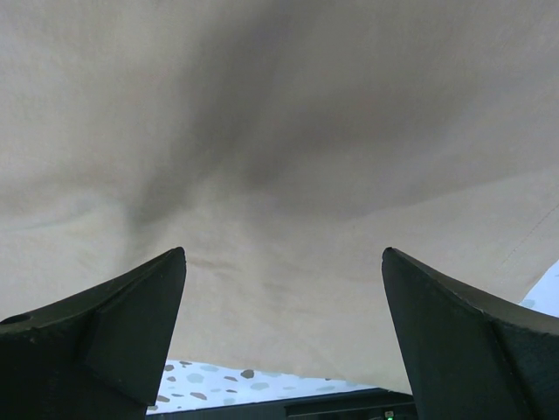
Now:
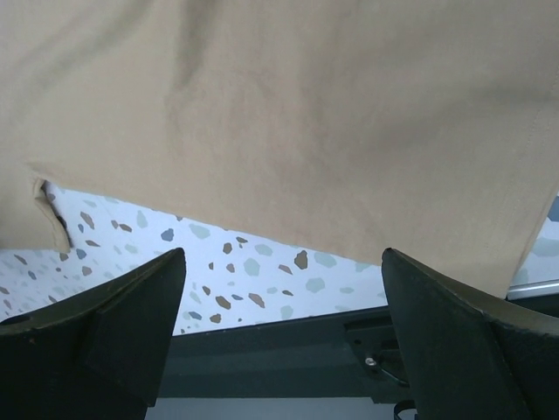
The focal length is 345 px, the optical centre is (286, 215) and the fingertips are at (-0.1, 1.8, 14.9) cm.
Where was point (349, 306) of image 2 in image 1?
[290, 396]
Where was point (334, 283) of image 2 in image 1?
[278, 384]
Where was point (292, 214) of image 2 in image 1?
[242, 350]
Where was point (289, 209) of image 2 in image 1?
[239, 347]
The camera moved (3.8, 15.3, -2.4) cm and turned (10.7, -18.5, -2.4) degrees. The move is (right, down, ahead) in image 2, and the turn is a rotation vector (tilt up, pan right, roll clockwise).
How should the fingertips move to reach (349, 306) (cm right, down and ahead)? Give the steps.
Same point in image 1: (290, 396)
Lens distortion: small
With the camera's turn undone = (290, 396) rotated by (-10.7, 18.5, 2.4) degrees = (404, 506)
Shift in y = 506 - 306 = 200 px
Pixels from centre = 506 - 215 = 291 px
Depth = (focal length · move down - pixels from centre · move ahead) / shift = (345 · 15.3 - 291 · (-2.4)) / 200 = (5278.5 - (-698.4)) / 200 = 5976.9 / 200 = 29.9 cm
Right of the camera = (x - centre x) · depth / focal length = (349 - 286) · 29.9 / 345 = 5.5 cm
Down from the camera = (y - centre y) · depth / focal length = (306 - 215) · 29.9 / 345 = 7.9 cm
From the fingertips = (right, down, depth) - fingertips = (5.5, 7.9, 29.9) - (-0.1, 1.8, 14.9) = (5.6, 6.1, 15.0) cm
Would closing now pinch that exact spot? no
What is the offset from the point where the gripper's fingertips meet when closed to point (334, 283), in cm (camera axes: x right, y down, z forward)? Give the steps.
Same point in image 1: (278, 384)
Lens distortion: small
With the camera's turn undone = (278, 384) rotated by (-10.7, 18.5, 2.4) degrees = (389, 486)
Shift in y = 486 - 283 = 203 px
Pixels from centre = 486 - 215 = 271 px
Depth = (focal length · move down - pixels from centre · move ahead) / shift = (345 · 15.3 - 271 · (-2.4)) / 203 = (5278.5 - (-650.4)) / 203 = 5928.9 / 203 = 29.2 cm
Right of the camera = (x - centre x) · depth / focal length = (334 - 286) · 29.2 / 345 = 4.1 cm
Down from the camera = (y - centre y) · depth / focal length = (283 - 215) · 29.2 / 345 = 5.8 cm
From the fingertips = (right, down, depth) - fingertips = (4.1, 5.8, 29.2) - (-0.1, 1.8, 14.9) = (4.2, 4.0, 14.3) cm
Would closing now pinch that exact spot? no
